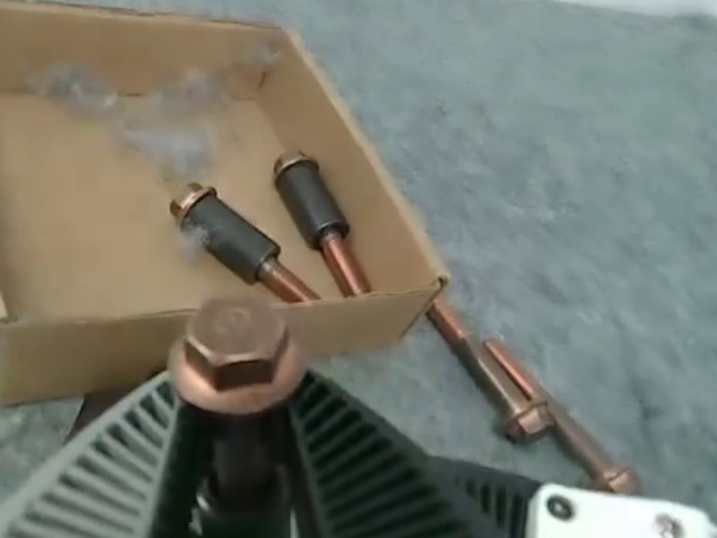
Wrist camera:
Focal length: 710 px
what is distance between the copper bolt at (236,350) and the spot at pixel (104,468)
[centimeters]
2.4

Please verify whether the lens is less than 20 centimetres from the copper bolt at (236,350).
Yes.

Has the spot at pixel (382,465) got more than 6.1 centimetres of space between it and the camera?
Yes.

